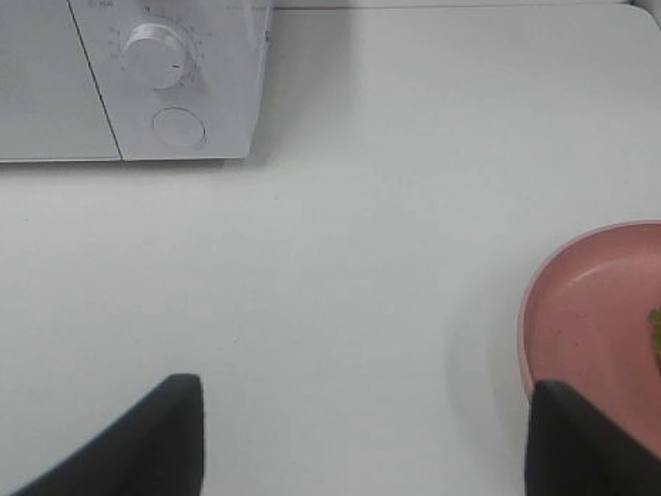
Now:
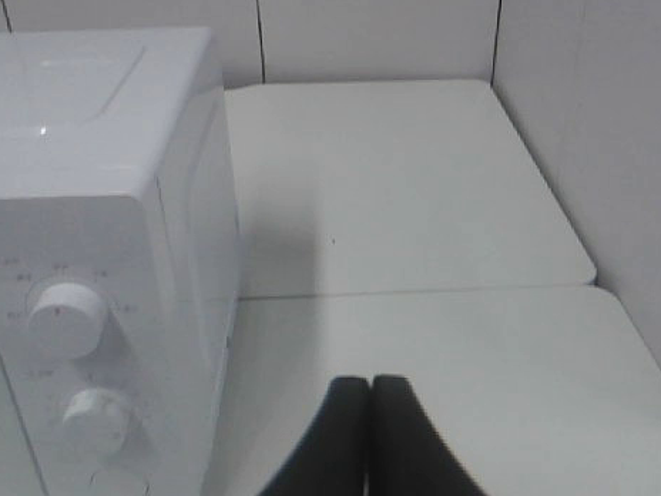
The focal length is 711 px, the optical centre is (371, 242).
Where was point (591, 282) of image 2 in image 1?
[627, 1]
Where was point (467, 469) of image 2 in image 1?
[491, 144]
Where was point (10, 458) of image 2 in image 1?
[78, 93]
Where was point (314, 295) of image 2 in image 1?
[348, 8]
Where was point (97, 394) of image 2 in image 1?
[155, 27]
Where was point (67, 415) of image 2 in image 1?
[128, 44]
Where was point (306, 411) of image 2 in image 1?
[343, 98]
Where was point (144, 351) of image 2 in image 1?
out of view
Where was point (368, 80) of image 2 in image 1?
out of view
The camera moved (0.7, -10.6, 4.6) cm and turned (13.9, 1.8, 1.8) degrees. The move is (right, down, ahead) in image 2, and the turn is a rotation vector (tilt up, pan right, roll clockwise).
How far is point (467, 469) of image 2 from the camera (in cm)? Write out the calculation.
In image 1: (491, 144)
Lens distortion: small
Without the rotation = (491, 144) rotated by (-13.9, -1.8, -1.8) degrees = (467, 314)
Parallax in y = 314 - 469 = -155 px
Pixels from centre = 314 - 242 = 72 px
Depth = (focal length * move down - pixels from centre * move ahead) / parallax = (711 * (-10.6) - 72 * 4.6) / (-155) = (-7536.6 - 331.2) / (-155) = -7867.8 / (-155) = 50.8 cm
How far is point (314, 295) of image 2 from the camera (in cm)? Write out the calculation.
In image 1: (348, 8)
Lens distortion: small
Without the rotation = (348, 8) rotated by (-13.9, -1.8, -1.8) degrees = (323, 189)
Parallax in y = 189 - 295 = -106 px
Pixels from centre = 189 - 242 = -53 px
Depth = (focal length * move down - pixels from centre * move ahead) / parallax = (711 * (-10.6) - (-53) * 4.6) / (-106) = (-7536.6 - (-243.8)) / (-106) = -7292.8 / (-106) = 68.8 cm
